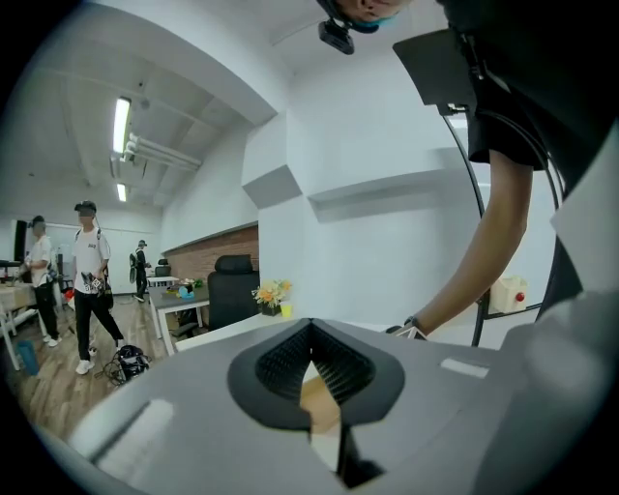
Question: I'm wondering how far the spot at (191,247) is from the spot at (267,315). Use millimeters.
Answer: 2275 mm.

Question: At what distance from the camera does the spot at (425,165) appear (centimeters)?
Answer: 55.8 cm.

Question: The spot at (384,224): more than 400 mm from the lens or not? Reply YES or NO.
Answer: YES.

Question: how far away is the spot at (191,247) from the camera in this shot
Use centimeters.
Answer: 215.7 cm.

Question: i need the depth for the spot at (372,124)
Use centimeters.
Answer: 67.5 cm.

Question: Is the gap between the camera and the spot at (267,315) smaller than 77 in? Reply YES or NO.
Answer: YES.

